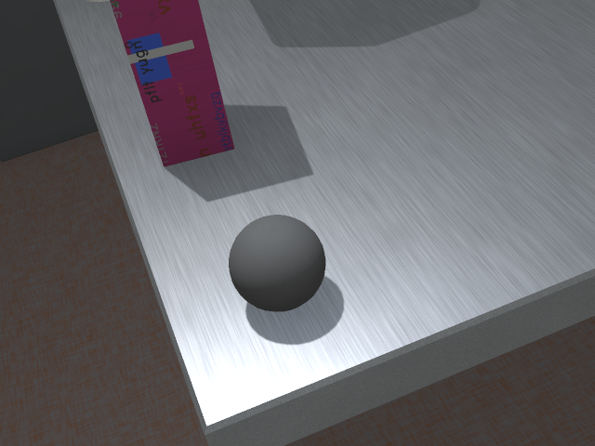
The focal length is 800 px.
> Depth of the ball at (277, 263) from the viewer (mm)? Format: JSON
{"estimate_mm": 311}
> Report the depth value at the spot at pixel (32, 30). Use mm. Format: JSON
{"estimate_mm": 1814}
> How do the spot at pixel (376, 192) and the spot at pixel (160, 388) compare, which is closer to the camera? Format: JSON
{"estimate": "spot at pixel (376, 192)"}
